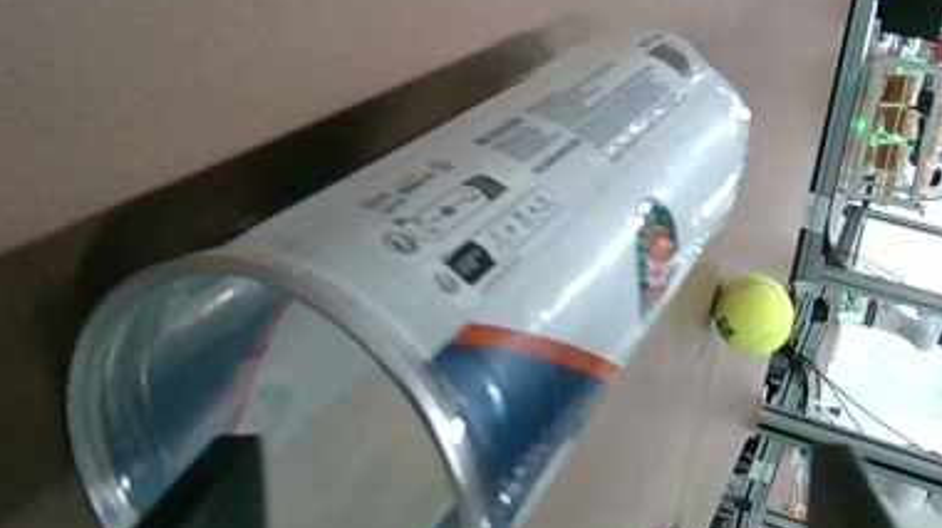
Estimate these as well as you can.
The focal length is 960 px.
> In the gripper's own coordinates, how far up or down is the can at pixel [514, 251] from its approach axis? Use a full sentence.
The TCP, moving up or down in the tool frame to center on the can at pixel [514, 251], needs to go 1.6 inches up.
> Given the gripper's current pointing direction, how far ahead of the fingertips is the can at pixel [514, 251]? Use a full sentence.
Counting only the direction the gripper points, the can at pixel [514, 251] is ahead of the jaw tips by 0.6 inches.
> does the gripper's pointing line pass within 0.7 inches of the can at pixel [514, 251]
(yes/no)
No
